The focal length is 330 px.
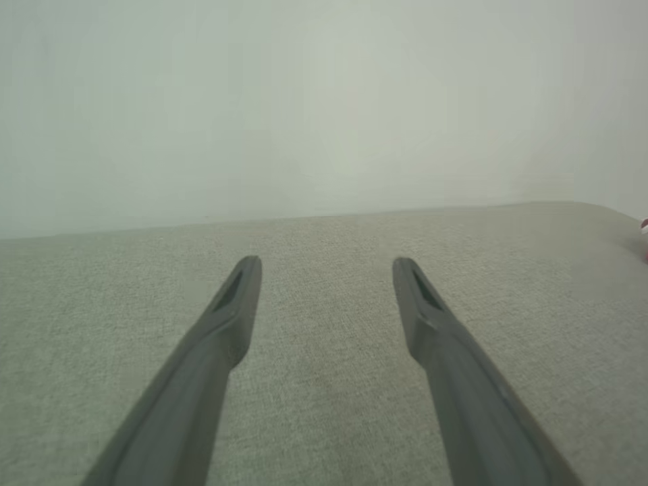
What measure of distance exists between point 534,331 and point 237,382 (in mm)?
185

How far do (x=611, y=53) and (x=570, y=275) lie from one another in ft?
2.09

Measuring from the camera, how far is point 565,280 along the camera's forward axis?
27.5cm

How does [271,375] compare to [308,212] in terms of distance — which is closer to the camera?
[271,375]

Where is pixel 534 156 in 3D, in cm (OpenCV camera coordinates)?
(43.2, -17.6, 68.0)

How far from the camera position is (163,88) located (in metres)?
0.40

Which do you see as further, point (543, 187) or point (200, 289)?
point (543, 187)

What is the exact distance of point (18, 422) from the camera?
0.374 ft

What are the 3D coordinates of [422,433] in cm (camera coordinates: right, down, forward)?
(4.2, 8.1, 13.7)

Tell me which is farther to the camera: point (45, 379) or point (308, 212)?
point (308, 212)

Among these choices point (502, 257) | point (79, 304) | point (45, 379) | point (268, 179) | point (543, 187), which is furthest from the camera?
point (543, 187)

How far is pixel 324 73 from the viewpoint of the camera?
46.0cm

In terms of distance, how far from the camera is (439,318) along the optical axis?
8.2cm

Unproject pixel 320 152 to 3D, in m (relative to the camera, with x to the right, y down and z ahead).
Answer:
(-0.004, -0.139, 0.507)

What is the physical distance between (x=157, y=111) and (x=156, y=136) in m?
0.03

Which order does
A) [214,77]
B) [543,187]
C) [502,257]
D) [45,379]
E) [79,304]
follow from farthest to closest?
[543,187], [214,77], [502,257], [79,304], [45,379]

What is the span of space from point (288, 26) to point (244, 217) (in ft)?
0.86

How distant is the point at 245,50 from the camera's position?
41.3cm

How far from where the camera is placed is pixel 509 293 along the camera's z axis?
24.3 centimetres

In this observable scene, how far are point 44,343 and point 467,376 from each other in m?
0.18

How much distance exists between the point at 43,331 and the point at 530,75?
2.465ft

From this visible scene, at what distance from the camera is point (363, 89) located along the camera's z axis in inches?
19.28

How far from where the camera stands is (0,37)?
31.9 cm
